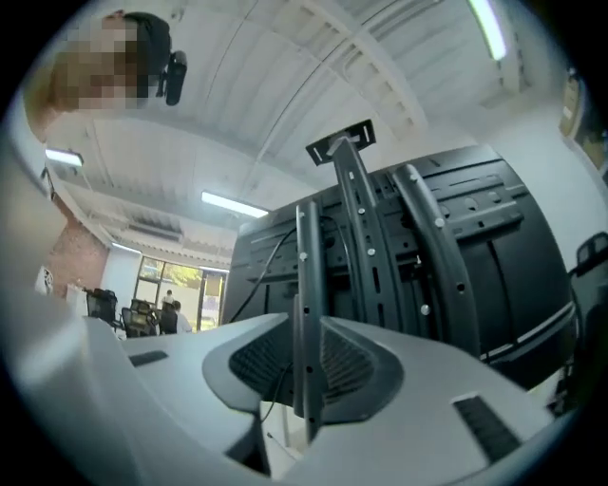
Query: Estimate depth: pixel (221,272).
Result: 4.65 m.
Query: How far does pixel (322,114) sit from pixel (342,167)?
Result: 1.44 m.
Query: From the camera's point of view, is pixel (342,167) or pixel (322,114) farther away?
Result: Pixel (322,114).
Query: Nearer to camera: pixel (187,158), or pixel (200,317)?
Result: Pixel (187,158).
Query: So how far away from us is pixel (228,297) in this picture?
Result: 0.55 m.
